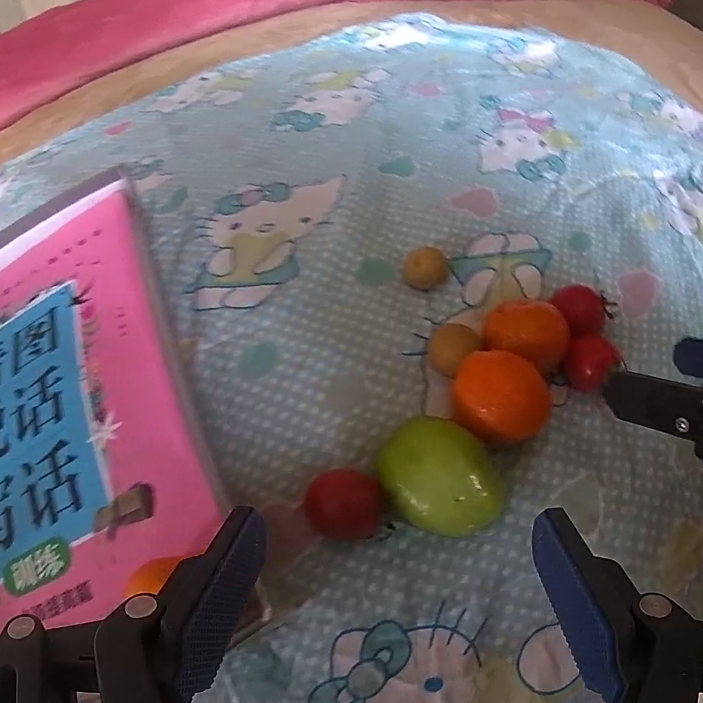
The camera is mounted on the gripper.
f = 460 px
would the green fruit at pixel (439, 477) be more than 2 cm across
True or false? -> true
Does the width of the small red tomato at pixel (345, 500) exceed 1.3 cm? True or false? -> true
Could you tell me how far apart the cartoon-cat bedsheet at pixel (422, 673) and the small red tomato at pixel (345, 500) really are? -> ~7.6 cm
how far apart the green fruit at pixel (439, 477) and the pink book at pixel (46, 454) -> ~19.3 cm
